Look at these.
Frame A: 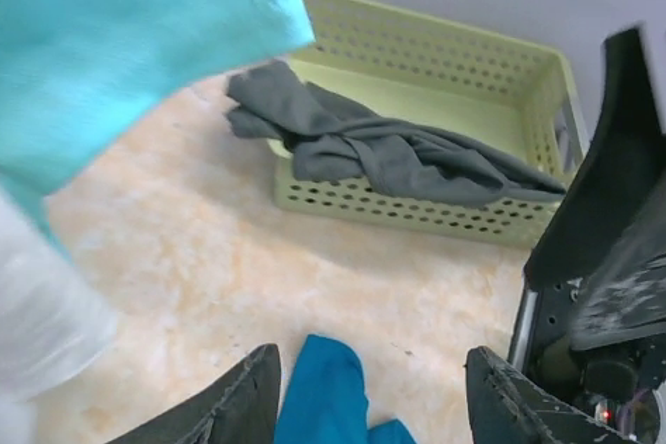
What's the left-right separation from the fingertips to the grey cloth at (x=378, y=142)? To be in line with the grey cloth at (x=378, y=142), the fingertips should slide 0.2 centimeters to the right.
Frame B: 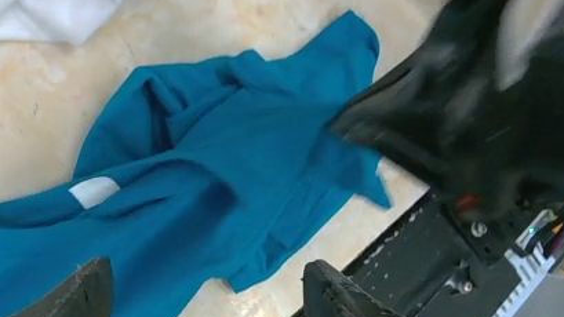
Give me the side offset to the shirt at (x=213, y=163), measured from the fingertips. Relative to the jaws, the side-to-side position of the shirt at (x=213, y=163) is 0.2 centimeters to the right.
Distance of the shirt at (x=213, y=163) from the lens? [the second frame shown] The camera is separated from the shirt at (x=213, y=163) by 32.3 centimeters.
